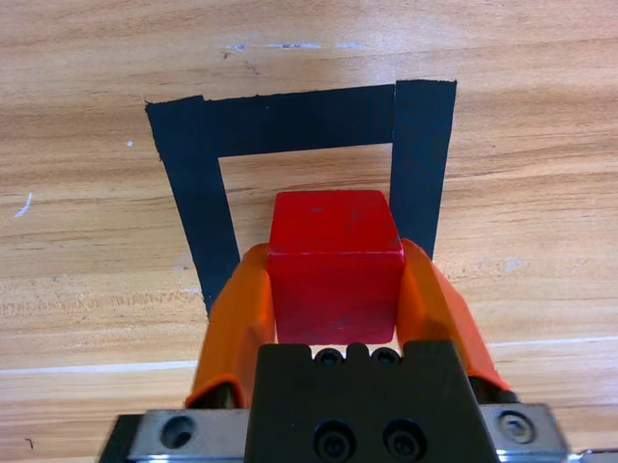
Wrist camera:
The estimated depth of the spot at (540, 16) from the camera is 4.4 in.
Relative to the camera, the black tape square at pixel (291, 120) sits at a depth of 5.1 in.
The distance between the lens and the spot at (57, 69) is 4.7 in.
